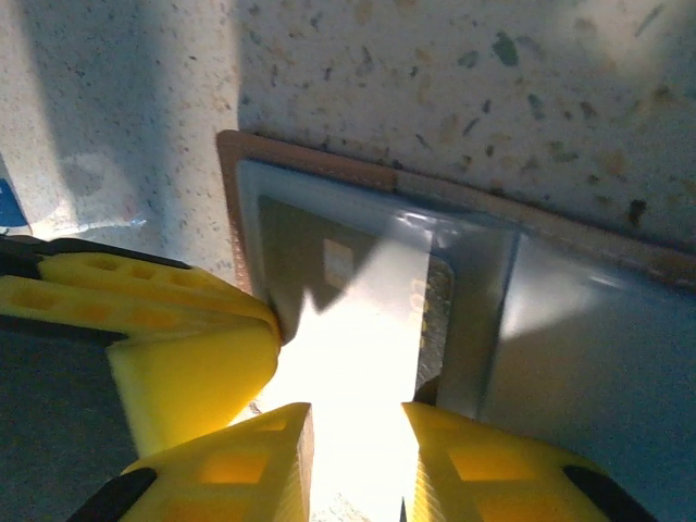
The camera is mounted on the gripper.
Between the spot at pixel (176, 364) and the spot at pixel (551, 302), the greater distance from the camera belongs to the spot at pixel (176, 364).
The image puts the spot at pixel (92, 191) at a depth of 224 mm.
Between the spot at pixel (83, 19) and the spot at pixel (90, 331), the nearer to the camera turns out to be the spot at pixel (90, 331).
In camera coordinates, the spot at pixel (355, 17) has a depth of 77 mm.
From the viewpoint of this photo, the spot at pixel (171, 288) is 111 mm away.
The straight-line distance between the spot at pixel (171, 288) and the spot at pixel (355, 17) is 78 mm.
